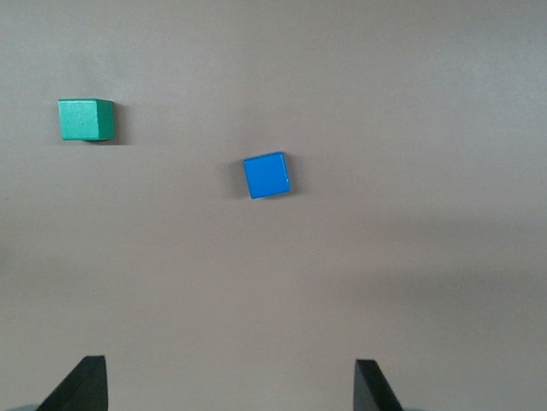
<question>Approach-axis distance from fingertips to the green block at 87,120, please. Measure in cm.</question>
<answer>36.3 centimetres</answer>
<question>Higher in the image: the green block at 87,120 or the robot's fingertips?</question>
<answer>the green block at 87,120</answer>
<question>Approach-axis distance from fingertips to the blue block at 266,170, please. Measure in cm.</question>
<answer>36.3 centimetres</answer>
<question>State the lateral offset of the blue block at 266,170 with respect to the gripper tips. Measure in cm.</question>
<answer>right by 1.8 centimetres</answer>
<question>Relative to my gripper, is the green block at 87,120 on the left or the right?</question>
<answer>left</answer>
